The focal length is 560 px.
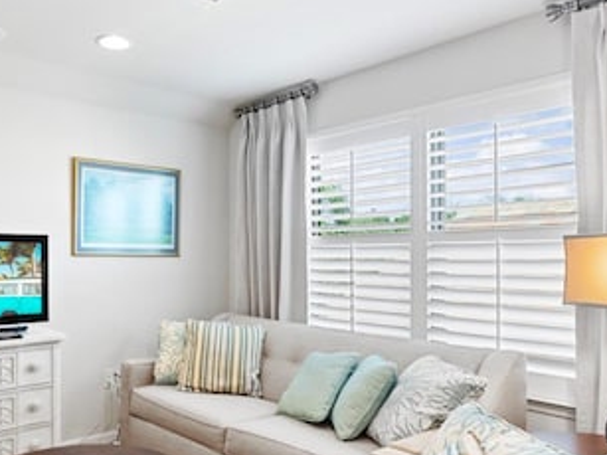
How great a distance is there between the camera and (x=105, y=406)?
11.5ft

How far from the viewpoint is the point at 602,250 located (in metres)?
2.06

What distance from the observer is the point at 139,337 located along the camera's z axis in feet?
12.2

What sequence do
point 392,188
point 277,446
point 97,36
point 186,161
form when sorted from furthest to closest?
point 186,161 → point 392,188 → point 97,36 → point 277,446

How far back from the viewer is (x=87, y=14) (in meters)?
2.57

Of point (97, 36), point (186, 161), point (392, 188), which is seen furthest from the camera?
point (186, 161)

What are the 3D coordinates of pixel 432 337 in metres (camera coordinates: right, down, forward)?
(0.67, 0.60, 3.13)

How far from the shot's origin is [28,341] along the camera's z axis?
2.73 meters

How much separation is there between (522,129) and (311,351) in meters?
1.57

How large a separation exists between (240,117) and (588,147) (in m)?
2.38

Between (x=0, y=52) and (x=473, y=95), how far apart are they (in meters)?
2.56

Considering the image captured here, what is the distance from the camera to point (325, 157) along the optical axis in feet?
12.3

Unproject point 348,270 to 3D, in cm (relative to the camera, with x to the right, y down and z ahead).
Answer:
(26, 27, 357)

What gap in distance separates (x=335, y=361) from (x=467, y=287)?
0.79 m

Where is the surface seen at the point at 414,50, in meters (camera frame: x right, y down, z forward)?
(0.58, -0.97, 3.22)

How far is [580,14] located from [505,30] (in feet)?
1.18

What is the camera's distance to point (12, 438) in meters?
2.67

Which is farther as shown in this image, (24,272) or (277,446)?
(24,272)

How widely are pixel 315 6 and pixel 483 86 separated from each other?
962 mm

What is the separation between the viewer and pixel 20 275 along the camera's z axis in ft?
9.61

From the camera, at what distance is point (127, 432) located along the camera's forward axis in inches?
127

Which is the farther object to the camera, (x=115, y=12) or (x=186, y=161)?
(x=186, y=161)

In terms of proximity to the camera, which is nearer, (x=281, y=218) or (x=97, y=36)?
(x=97, y=36)
